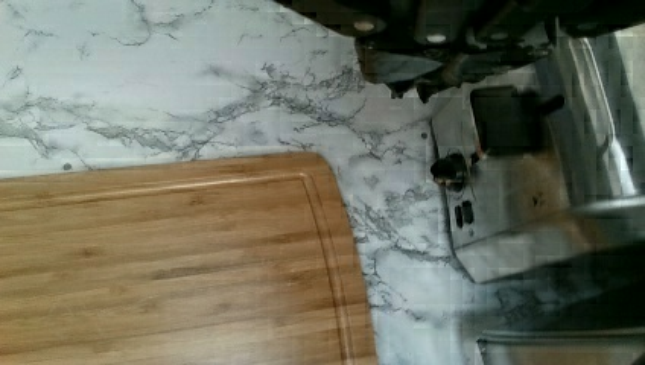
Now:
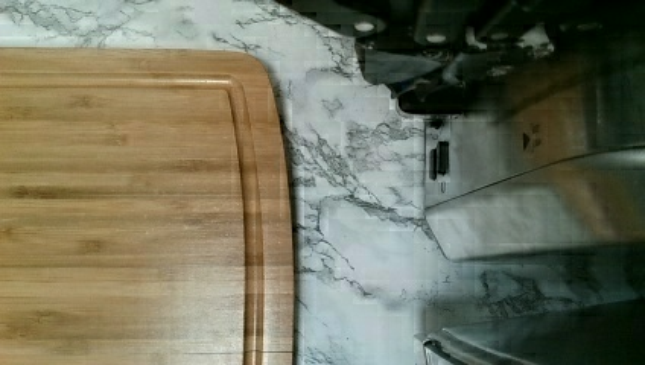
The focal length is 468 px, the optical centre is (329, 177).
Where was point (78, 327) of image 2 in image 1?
out of view
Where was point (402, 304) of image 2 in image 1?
[444, 323]
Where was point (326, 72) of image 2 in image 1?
[363, 157]
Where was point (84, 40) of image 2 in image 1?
[182, 153]
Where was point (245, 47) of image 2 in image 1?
[303, 146]
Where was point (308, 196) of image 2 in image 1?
[364, 250]
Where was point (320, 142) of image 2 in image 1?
[367, 208]
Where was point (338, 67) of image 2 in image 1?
[371, 153]
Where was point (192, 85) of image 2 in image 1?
[275, 180]
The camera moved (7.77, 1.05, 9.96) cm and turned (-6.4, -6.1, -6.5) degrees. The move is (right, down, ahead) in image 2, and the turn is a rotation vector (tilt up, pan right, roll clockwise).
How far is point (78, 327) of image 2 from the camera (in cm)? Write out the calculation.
Match in image 1: out of view, so can't triangulate
Estimated depth ≈ 24.4 cm
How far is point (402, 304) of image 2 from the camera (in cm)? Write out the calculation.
Match in image 1: (444, 323)
Lens distortion: small
With the camera's turn undone = (444, 323) rotated by (6.4, 6.1, 6.5) degrees = (479, 286)
Disparity in x = 479 - 402 = 77 px
Pixels from centre = 479 - 329 = 150 px
Depth = (focal length · move right - pixels from centre · move ahead) / disparity = (468 · 7.77 - 150 · 9.96) / 77 = (3636.36 - 1494) / 77 = 2142.36 / 77 = 27.8 cm
